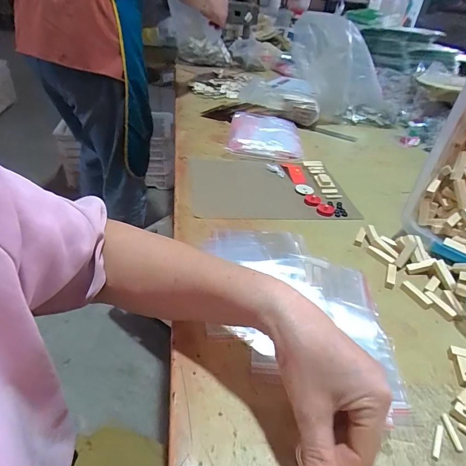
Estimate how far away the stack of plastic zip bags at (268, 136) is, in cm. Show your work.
Opposite edges: (228, 132), (301, 143)
True size ≈ 18.1 cm
Apparent size = √((301 − 228)² + (143 − 132)²) = 74 px
Focal length ≈ 340 px
Depth = focal length × true size / apparent size = 340 × 18.1 / 74 = 83.2 cm
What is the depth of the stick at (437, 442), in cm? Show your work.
Opposite edges: (440, 424), (435, 460)
True size ≈ 3.2 cm
Apparent size = √((440 − 435)² + (460 − 424)²) = 36 px
Depth = focal length × true size / apparent size = 340 × 3.2 / 36 = 30.2 cm
